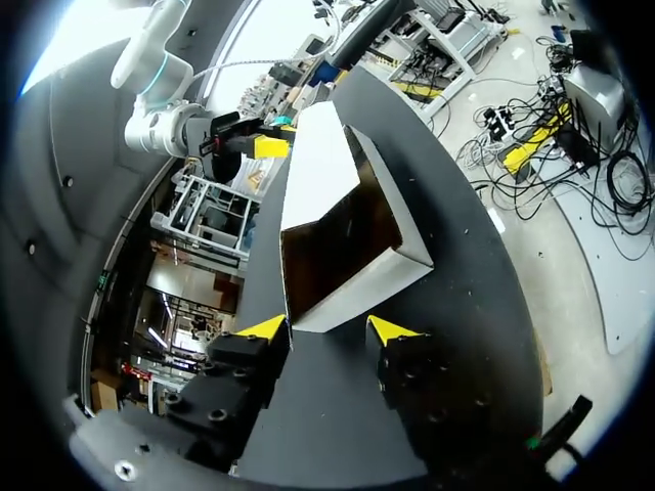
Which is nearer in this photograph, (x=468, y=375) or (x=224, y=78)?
(x=468, y=375)

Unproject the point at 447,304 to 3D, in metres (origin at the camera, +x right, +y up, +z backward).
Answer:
(0.070, -0.037, -0.110)

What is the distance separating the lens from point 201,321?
490.4 cm

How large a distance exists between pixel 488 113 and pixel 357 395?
130.2cm

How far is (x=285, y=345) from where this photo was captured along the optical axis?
0.342 ft

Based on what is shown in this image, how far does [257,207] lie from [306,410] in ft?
13.139

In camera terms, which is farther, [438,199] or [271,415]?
[271,415]

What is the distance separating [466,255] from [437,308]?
36 millimetres

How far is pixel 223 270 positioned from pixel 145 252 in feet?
7.772

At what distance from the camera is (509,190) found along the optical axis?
2.183 feet

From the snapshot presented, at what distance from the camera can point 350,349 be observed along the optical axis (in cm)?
16.7

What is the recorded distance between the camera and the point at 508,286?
8.1cm

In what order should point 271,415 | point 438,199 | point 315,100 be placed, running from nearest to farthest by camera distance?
point 438,199 → point 271,415 → point 315,100

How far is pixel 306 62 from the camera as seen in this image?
335.7 cm

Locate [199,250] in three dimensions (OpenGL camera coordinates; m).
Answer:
(-1.915, -0.136, -2.771)

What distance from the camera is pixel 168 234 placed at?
267.5 cm

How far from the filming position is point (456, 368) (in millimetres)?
88
